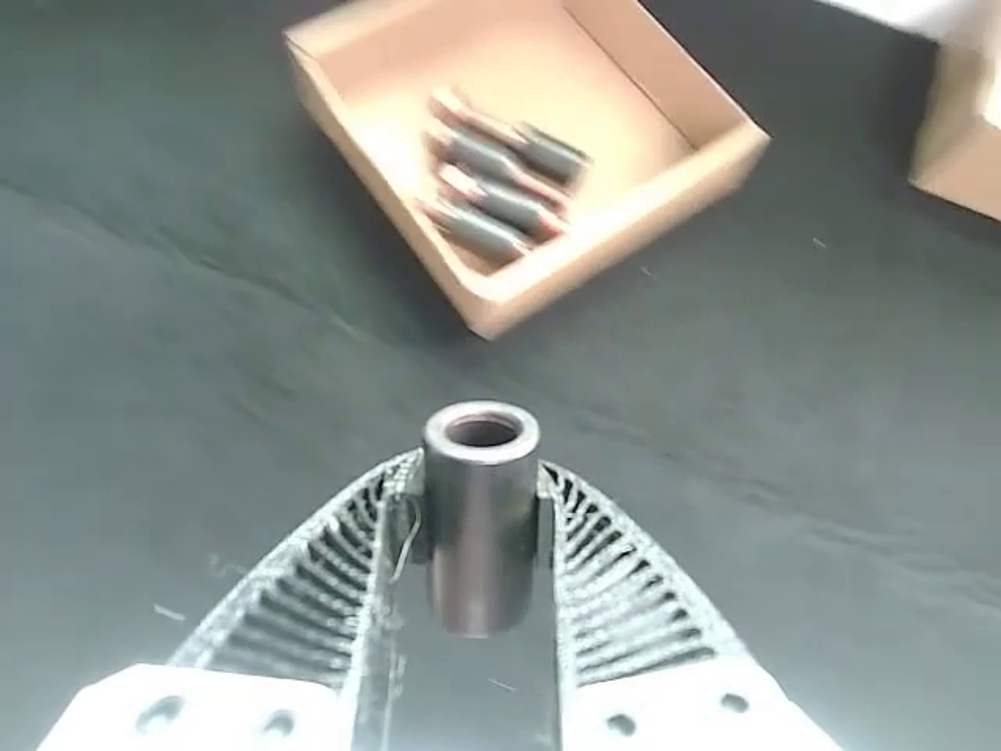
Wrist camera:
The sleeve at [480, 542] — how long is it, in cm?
4.4

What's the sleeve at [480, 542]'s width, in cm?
2.0

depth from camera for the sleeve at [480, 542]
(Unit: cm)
12.1

